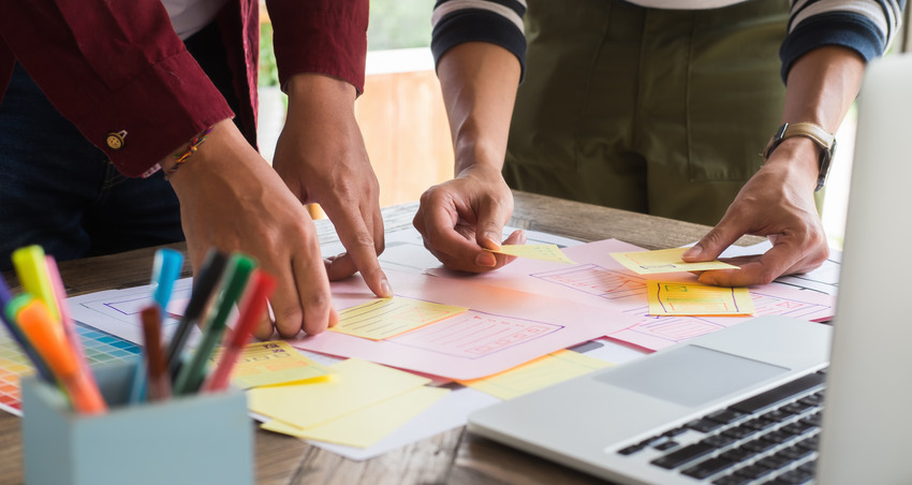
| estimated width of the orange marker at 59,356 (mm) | 14 |
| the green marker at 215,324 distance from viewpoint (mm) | 640 |
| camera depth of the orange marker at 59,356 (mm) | 606 |
